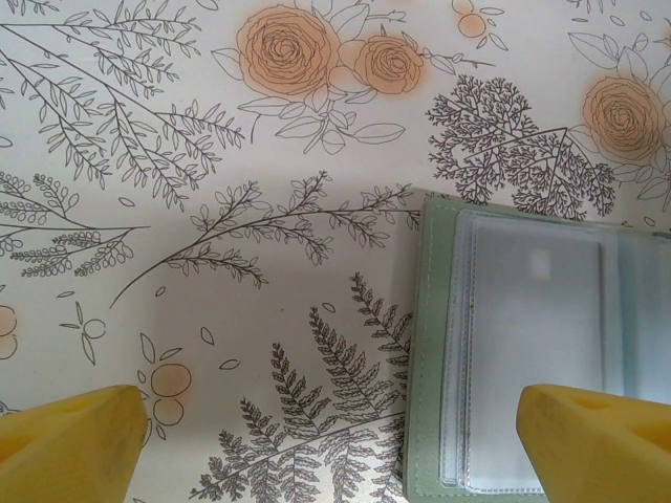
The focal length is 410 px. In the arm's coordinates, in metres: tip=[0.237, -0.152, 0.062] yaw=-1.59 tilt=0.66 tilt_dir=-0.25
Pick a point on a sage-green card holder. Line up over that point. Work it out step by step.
Sage-green card holder: at (532, 299)
Spot straight below the gripper: (321, 377)
Error right in the picture ~ 0.076 m
Error up in the picture ~ 0.025 m
Picture right, in the arm's axes = (cos(yaw), sin(yaw)) = (cos(-1.59), sin(-1.59)) = (-0.019, -1.000)
Picture up, in the arm's axes = (-sin(yaw), cos(yaw)) = (1.000, -0.019)
Move = error right * picture right + error up * picture up = 0.076 * (-0.019, -1.000) + 0.025 * (1.000, -0.019) = (0.024, -0.076) m
Goal = tip + move = (0.237, -0.152) + (0.024, -0.076) = (0.261, -0.228) m
Distance to move = sqrt(0.024**2 + (-0.076)**2) = 0.080 m
Lined up to begin with (within 0.02 m)? 0.080 >= 0.02, so no
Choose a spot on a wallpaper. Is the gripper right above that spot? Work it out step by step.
Wallpaper: at (222, 167)
Spot straight below the gripper: (321, 377)
Error right in the picture ~ -0.035 m
Error up in the picture ~ 0.075 m
Picture right, in the arm's axes = (cos(yaw), sin(yaw)) = (cos(-1.59), sin(-1.59)) = (-0.019, -1.000)
Picture up, in the arm's axes = (-sin(yaw), cos(yaw)) = (1.000, -0.019)
Move = error right * picture right + error up * picture up = -0.035 * (-0.019, -1.000) + 0.075 * (1.000, -0.019) = (0.076, 0.034) m
Goal = tip + move = (0.237, -0.152) + (0.076, 0.034) = (0.313, -0.118) m
Distance to move = sqrt(0.076**2 + 0.034**2) = 0.083 m
Lined up (within 0.02 m)? 0.083 >= 0.02, so no
